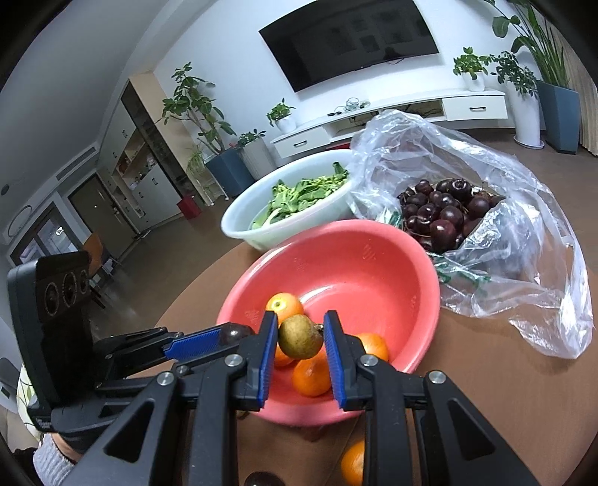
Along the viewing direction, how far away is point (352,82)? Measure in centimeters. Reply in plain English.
Point (352,82) appears at a camera distance of 148.8 cm.
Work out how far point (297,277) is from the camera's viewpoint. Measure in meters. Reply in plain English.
From the viewpoint of this photo, point (297,277) is 0.258 m away.
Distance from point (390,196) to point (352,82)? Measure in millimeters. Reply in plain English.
Measured in 3D, the distance from point (352,82) to point (390,196) is 1952 mm.
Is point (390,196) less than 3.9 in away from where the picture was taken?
no
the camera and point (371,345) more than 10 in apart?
no
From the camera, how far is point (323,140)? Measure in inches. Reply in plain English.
Measured from the camera, point (323,140) is 68.8 in away.
